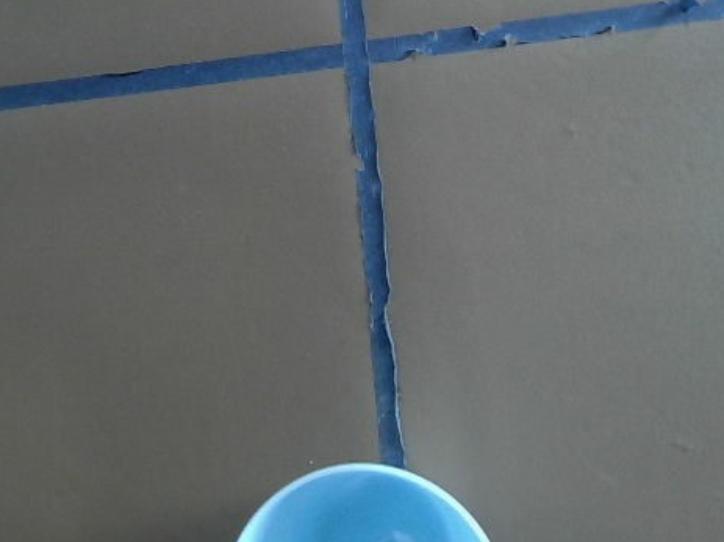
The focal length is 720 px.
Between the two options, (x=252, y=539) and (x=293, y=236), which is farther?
(x=293, y=236)

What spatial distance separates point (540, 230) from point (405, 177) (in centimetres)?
5.5

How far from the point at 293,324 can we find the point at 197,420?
0.05m

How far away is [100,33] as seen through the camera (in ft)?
0.97

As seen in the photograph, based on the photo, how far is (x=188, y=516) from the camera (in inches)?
10.95

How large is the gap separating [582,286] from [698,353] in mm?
48

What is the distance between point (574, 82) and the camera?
28.4 cm

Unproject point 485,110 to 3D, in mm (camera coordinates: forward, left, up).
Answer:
(285, -48, 63)

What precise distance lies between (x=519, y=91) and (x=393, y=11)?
0.06m

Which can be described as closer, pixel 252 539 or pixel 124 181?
pixel 252 539

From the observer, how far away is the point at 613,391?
27.4 cm

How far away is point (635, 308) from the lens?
27.6 cm

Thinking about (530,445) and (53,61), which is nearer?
(530,445)

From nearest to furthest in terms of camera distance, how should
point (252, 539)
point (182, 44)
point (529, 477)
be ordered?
point (252, 539) → point (529, 477) → point (182, 44)

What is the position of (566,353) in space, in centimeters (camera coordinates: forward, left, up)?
(27.6, -7.7, -3.1)

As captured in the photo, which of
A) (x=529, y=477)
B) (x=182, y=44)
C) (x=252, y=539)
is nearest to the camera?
(x=252, y=539)

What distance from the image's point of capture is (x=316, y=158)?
11.28 inches

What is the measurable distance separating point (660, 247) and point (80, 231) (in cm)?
22.7

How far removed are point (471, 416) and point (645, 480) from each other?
0.220ft

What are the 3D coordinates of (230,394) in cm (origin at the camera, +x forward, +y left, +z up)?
(28.1, 5.2, -4.8)

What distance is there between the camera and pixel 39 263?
29.0 centimetres

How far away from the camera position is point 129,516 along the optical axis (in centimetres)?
27.9

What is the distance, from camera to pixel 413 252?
282mm
